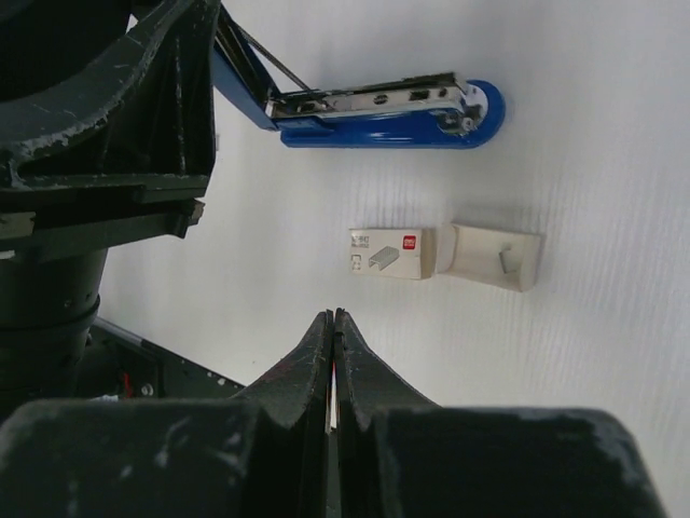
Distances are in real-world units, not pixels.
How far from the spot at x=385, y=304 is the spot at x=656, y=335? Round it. 15 cm.
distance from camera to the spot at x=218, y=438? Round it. 3 cm.
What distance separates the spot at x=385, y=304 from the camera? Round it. 29 cm.
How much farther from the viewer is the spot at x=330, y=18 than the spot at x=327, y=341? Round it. 18 cm.
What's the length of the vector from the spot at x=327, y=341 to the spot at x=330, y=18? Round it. 26 cm.
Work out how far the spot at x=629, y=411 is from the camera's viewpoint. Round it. 21 cm.
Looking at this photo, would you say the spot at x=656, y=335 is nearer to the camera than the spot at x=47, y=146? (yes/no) No.
